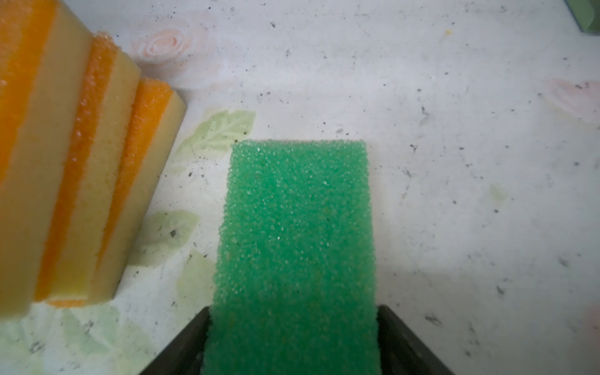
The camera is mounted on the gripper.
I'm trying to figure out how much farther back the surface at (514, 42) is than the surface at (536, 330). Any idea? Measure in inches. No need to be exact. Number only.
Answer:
2
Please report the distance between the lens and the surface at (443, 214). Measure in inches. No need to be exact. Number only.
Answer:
4
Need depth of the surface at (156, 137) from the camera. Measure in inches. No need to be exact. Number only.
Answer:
5
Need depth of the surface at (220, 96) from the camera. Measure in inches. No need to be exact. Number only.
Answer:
6
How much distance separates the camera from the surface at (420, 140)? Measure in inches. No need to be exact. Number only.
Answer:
5
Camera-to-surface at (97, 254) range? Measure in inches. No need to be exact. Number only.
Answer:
4
